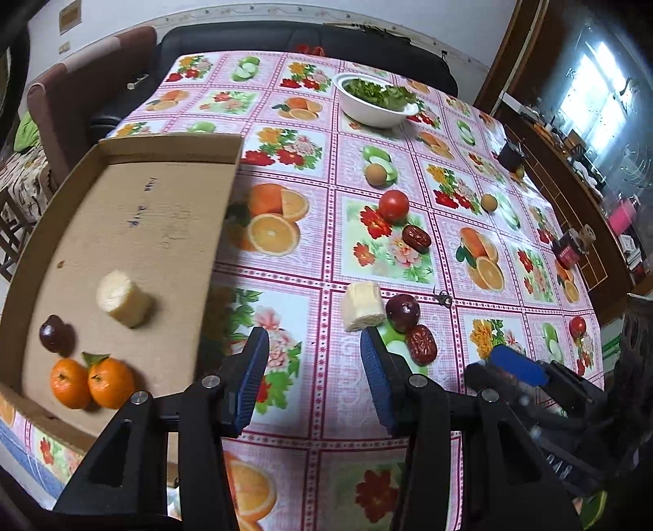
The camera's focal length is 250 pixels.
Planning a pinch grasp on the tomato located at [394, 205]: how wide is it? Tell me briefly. Around 3.2 cm across.
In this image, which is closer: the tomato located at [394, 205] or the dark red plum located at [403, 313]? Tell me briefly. That would be the dark red plum.
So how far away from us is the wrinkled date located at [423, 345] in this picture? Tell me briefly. I'd estimate 17.0 cm.
